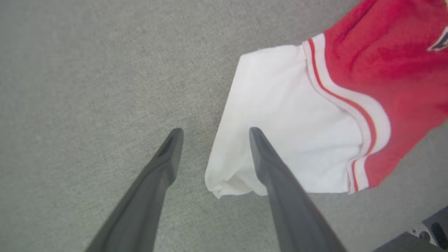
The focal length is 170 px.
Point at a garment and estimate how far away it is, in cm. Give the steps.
Location: (363, 74)
Opposite edges: (324, 31), (329, 192)
Apparent size = √((329 − 324)² + (192 − 31)²) = 161 px
True size ≈ 13.5 cm
Distance = focal length × true size / apparent size = 170 × 13.5 / 161 = 14.3 cm
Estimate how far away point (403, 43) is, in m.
0.129
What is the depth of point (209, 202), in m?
0.146
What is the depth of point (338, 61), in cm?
14.0
